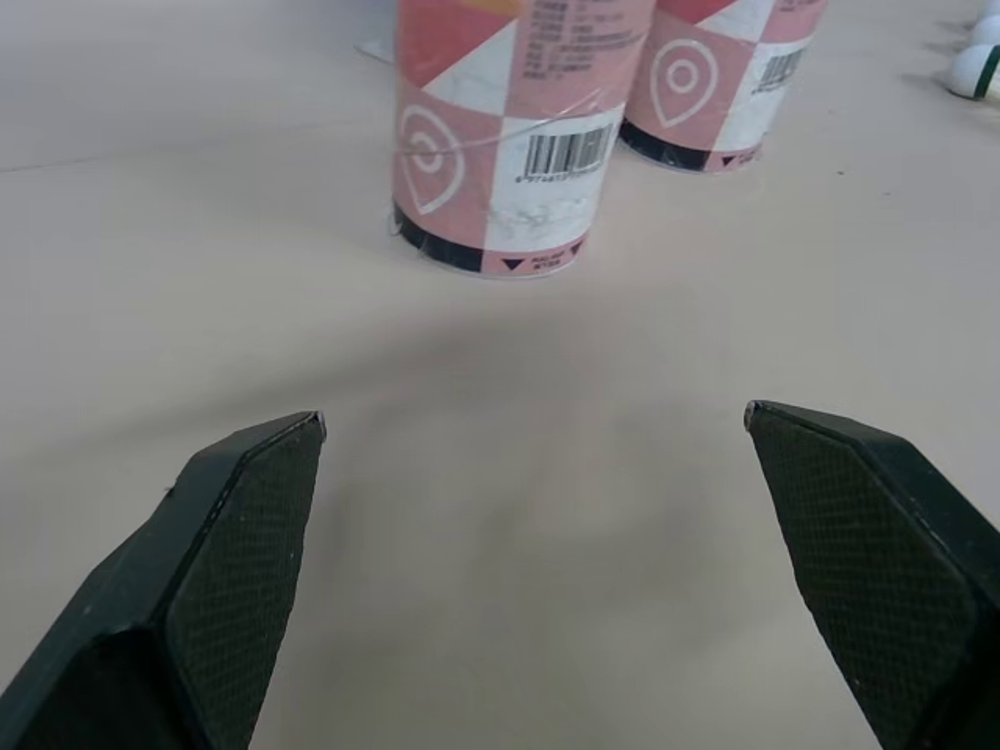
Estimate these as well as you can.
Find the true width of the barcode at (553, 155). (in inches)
0.4 inches
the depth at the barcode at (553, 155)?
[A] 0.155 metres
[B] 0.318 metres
A
